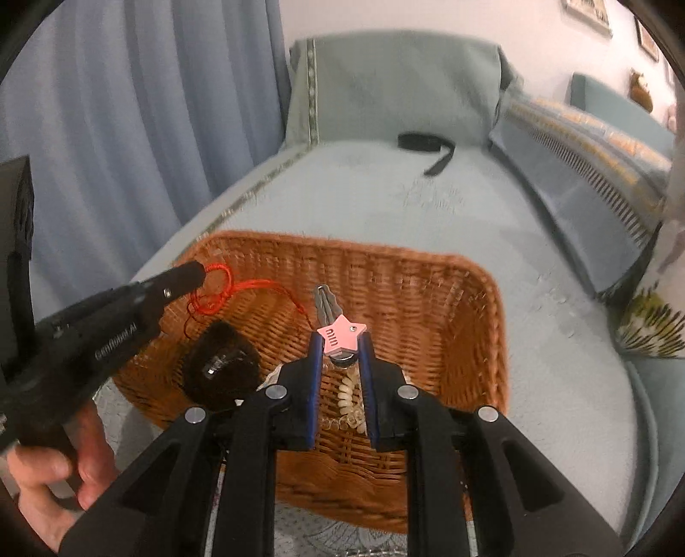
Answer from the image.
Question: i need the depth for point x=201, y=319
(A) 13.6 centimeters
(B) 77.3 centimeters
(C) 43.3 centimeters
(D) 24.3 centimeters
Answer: D

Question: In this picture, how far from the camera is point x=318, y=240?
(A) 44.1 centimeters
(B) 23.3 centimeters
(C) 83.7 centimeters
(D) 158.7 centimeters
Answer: B

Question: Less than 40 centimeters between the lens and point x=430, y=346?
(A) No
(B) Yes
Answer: B

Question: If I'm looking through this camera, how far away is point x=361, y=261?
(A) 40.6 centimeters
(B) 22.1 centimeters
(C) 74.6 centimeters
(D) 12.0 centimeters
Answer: B

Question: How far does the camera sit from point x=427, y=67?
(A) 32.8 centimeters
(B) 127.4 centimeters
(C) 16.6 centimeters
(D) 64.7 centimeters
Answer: D

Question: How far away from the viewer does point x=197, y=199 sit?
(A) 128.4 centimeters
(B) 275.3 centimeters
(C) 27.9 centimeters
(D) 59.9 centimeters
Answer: D

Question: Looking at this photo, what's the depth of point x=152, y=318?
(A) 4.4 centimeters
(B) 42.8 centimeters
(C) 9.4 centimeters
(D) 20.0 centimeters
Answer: C

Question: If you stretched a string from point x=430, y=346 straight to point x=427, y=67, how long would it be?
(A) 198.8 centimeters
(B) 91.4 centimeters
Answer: B

